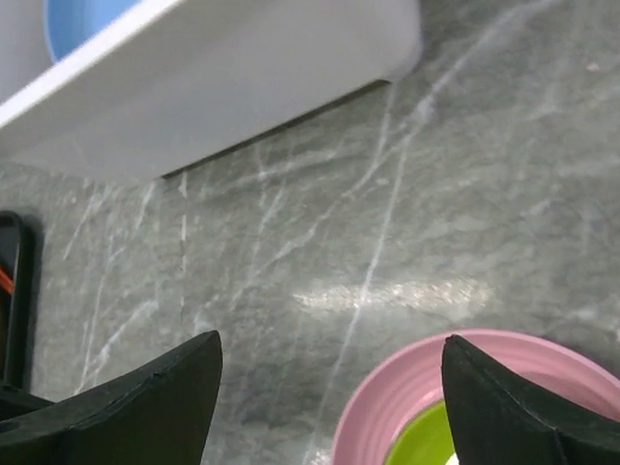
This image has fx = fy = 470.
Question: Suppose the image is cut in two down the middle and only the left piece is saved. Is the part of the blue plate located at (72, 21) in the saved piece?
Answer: yes

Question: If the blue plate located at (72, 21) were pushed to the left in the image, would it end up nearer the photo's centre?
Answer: no

